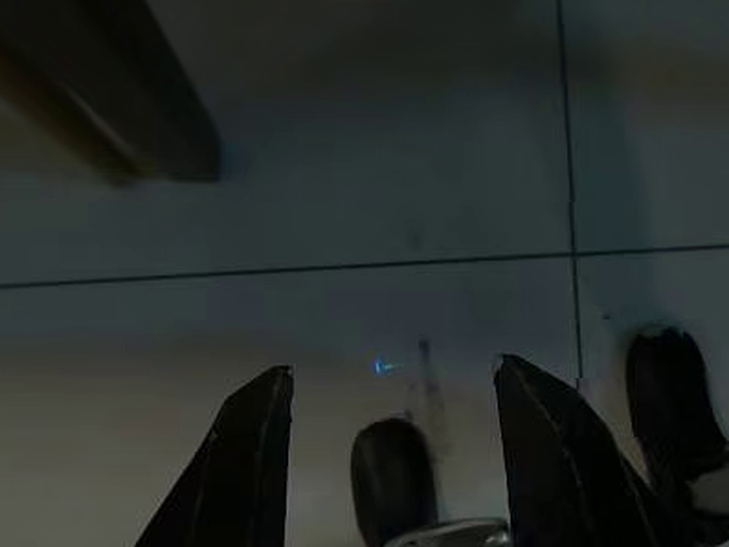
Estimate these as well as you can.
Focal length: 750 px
(1) In terms of distance from the camera, by what margin does the point at (112,197) exceed the point at (250,390)?
Solution: 21.5 inches.
(2) Is distance camera to the point at (436,390) smaller than 42 inches? Answer yes or no.
Solution: yes
(3) For this image, determine the depth of the point at (368,390).
Solution: 25.9 inches.
(4) Camera distance of the point at (658,377)?
Solution: Its depth is about 26.4 inches.
(5) distance from the point at (658,377) to the point at (617,274)?
Solution: 3.9 inches
(6) Give me the range from the camera to the point at (617,274).
Solution: Looks like 26.8 inches.
(7) Tell me if the point at (448,195) is nearer to the camera than 36 inches. Answer yes or no.
Solution: yes
